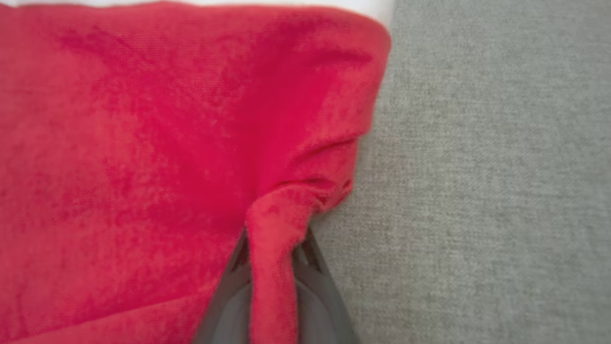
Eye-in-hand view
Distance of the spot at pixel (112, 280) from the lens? about 8 cm
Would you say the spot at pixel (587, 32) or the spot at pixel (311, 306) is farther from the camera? the spot at pixel (587, 32)
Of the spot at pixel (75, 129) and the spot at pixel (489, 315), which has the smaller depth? the spot at pixel (489, 315)
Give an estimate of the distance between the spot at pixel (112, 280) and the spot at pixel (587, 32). about 20 cm
